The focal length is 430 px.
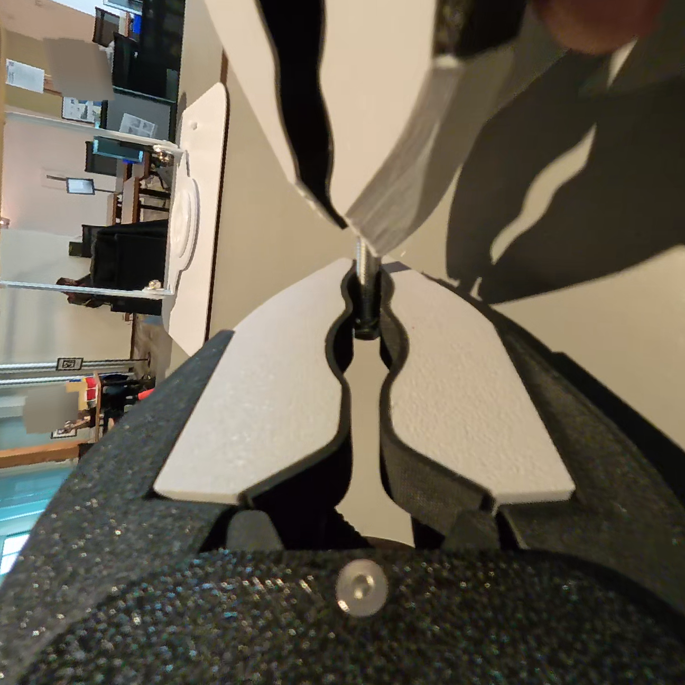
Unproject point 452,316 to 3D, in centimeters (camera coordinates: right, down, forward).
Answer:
(2.7, -0.7, 10.0)

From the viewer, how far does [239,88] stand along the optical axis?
0.970 ft

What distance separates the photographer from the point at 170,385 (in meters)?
0.085

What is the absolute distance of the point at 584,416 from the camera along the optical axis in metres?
0.076

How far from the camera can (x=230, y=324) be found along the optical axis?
0.307 m

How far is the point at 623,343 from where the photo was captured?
91mm

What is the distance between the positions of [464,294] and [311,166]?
0.063 metres

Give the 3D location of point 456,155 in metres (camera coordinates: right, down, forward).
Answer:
(0.020, -0.032, 0.068)

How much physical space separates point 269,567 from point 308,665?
0.011 meters

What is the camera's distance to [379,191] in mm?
74

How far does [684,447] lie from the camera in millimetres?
83

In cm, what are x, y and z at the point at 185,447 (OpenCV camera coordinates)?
(-2.5, 1.6, 7.4)

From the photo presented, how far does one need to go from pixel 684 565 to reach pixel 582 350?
5.2 centimetres

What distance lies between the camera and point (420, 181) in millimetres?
69

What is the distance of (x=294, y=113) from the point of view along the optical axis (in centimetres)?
8.2
